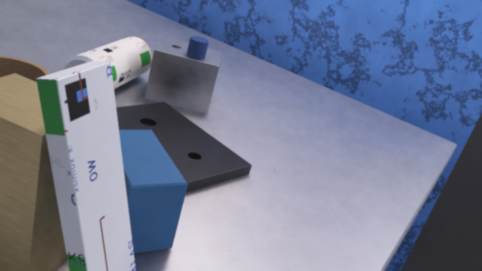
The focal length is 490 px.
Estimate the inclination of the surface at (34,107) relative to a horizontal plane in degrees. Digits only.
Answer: 0
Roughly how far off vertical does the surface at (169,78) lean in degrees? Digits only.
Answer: 0
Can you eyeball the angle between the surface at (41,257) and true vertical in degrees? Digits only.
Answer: 0
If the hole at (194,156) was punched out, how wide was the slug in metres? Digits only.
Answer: 0.014
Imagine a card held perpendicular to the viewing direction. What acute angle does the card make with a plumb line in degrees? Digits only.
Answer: 25
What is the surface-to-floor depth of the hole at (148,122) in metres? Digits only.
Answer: 0.006
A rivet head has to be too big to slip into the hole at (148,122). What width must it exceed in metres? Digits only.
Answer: 0.018
